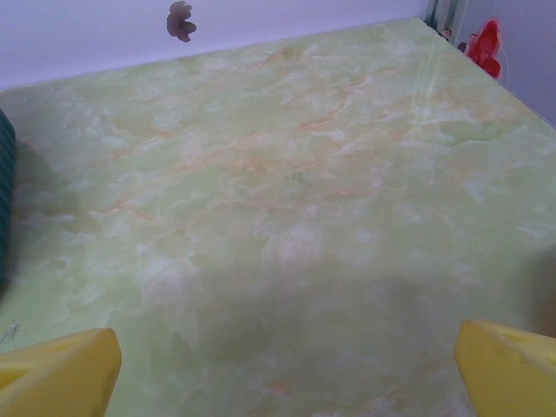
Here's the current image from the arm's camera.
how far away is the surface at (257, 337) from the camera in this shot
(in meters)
0.161 m
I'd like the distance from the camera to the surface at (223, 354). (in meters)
0.158 m
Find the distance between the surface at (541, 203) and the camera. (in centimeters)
19.7 cm
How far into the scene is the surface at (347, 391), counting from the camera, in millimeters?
143 mm
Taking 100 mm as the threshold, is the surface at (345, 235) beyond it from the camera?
Yes
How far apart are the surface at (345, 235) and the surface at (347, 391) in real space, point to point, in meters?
0.082 m
